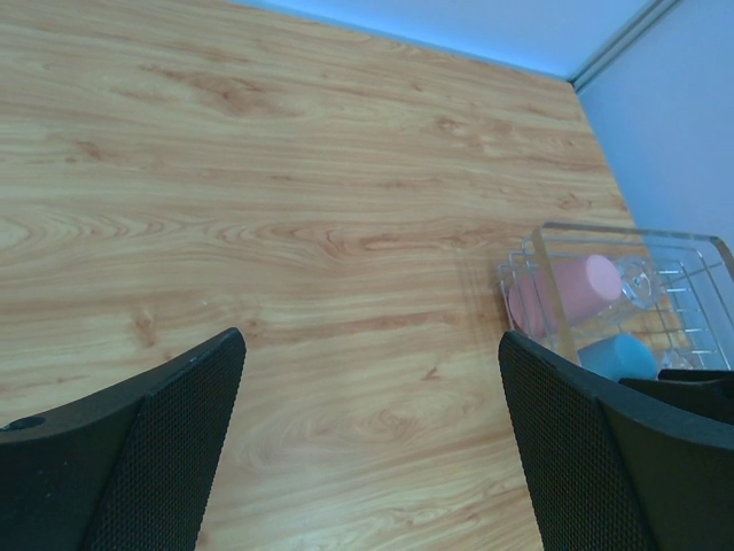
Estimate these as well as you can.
Q: How far should I advance the hand so its fingertips are level with the rack at column 539, row 247 in mm?
A: 256
Q: Is the rack at column 539, row 247 sitting left or right of the fingertips?
A: right
